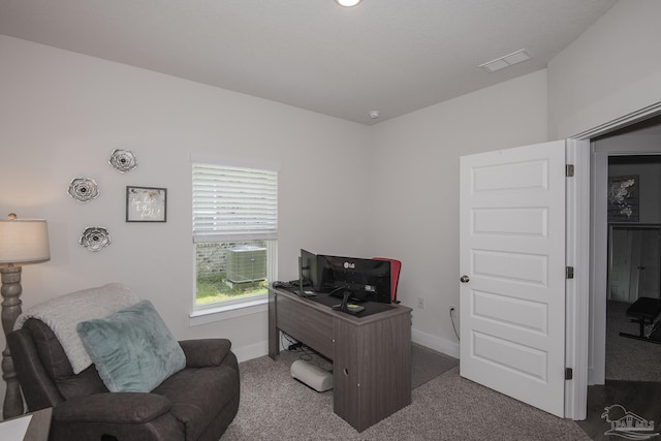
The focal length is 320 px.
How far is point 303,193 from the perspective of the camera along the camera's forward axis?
12.5 ft

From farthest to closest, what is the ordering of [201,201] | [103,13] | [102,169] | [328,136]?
[328,136], [201,201], [102,169], [103,13]

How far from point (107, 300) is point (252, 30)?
2095mm

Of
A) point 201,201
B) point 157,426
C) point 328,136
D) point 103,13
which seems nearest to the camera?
point 157,426

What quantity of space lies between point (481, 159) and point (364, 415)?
2.28 meters

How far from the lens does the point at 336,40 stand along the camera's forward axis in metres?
2.31

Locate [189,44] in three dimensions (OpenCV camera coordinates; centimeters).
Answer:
(-104, -130, 238)

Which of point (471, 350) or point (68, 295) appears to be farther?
point (471, 350)

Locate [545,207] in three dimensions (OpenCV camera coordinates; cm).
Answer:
(165, -10, 245)

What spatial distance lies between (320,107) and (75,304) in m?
2.93

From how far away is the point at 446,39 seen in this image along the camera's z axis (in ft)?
7.55

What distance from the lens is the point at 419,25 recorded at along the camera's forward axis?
83.7 inches

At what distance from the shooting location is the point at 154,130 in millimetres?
2832

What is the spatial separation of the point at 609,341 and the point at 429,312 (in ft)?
7.52

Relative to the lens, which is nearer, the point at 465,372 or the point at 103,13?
the point at 103,13

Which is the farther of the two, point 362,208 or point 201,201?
point 362,208

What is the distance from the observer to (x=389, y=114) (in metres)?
3.96

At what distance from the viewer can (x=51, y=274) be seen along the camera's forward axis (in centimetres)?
240

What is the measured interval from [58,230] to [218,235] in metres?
1.22

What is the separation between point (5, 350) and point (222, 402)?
4.84ft

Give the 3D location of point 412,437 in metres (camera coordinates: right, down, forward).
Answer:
(0.56, 1.48, 2.19)

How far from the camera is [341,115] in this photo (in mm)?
3992

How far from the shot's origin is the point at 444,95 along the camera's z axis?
133 inches
